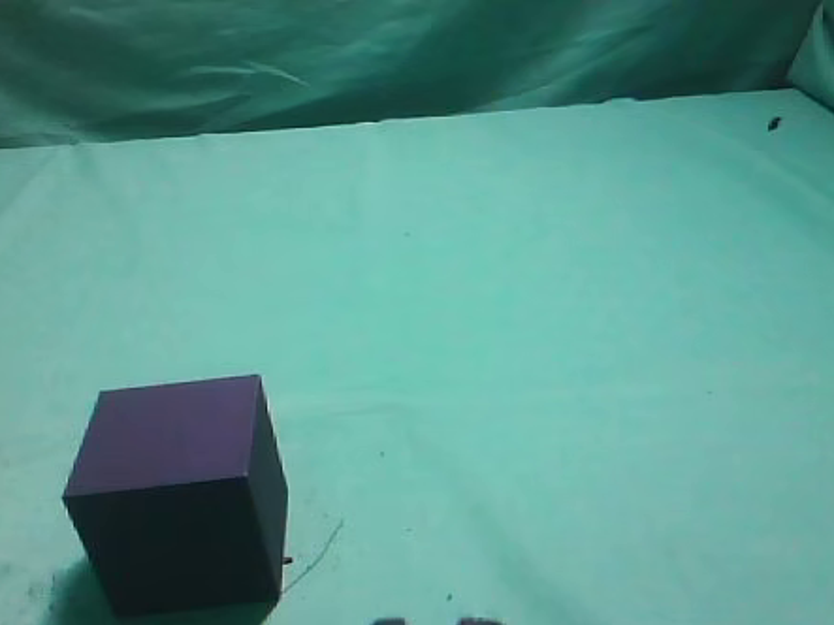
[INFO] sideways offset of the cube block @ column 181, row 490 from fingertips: Left by 0.068 m
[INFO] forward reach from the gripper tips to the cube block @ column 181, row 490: 0.134 m
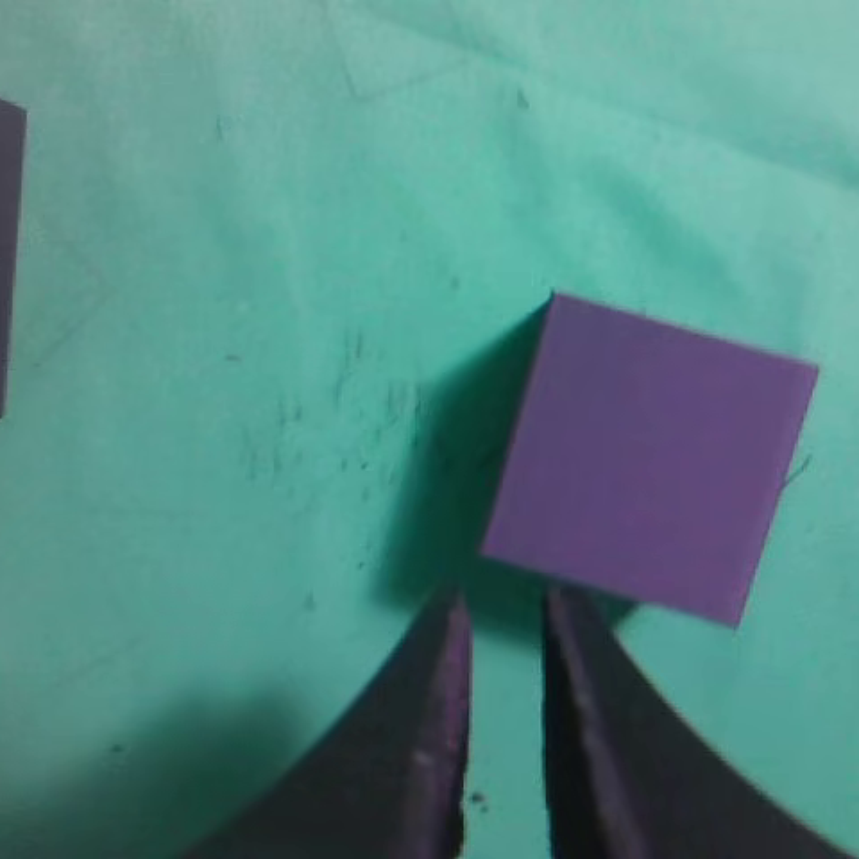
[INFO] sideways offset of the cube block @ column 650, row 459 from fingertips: Right by 0.032 m
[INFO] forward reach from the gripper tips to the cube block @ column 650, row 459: 0.055 m
